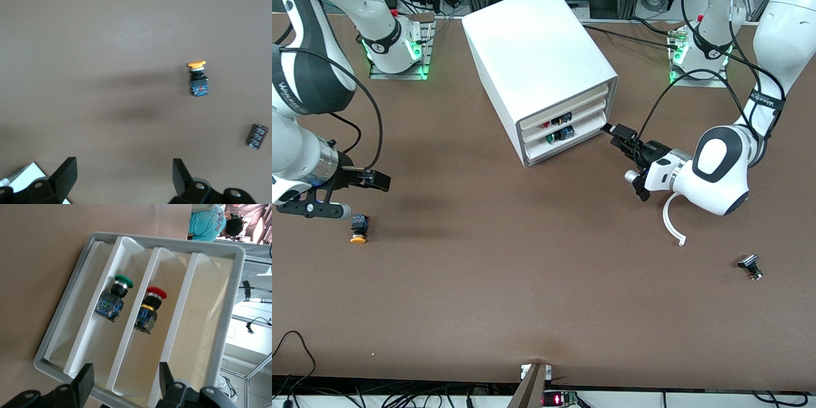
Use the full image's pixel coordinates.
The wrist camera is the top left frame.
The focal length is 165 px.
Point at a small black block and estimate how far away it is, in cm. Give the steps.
Position in the image: (257, 136)
Edges: (250, 147), (262, 125)
Span in pixels = √((262 - 250)² + (147 - 125)²) = 25 px
Real span ≈ 6.5 cm
Distance from the camera = focal length · real span / span in pixels = 165 · 6.5 / 25 = 42.9 cm
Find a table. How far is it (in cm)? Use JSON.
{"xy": [124, 174], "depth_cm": 49.4}
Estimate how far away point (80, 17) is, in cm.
37.4
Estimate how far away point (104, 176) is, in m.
0.497
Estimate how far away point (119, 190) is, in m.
0.511
